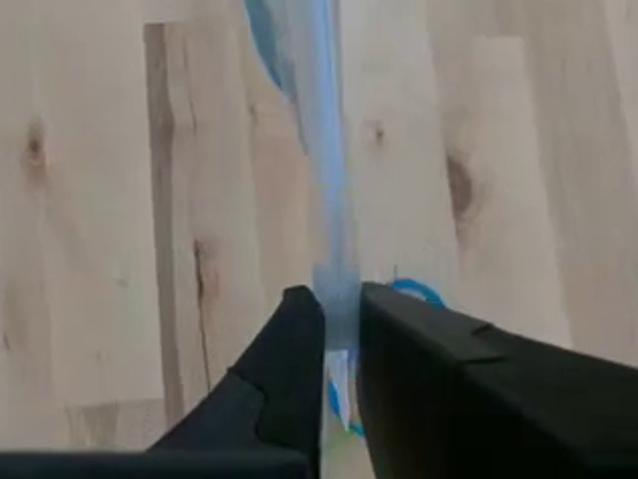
the surface at (574, 195) depth (from camera) (metres): 0.30
depth to the surface at (408, 207) (metres): 0.29
camera-to-surface at (505, 17) distance (metres): 0.31
Euclidean the surface at (53, 219)–the surface at (408, 207) (metres): 0.15
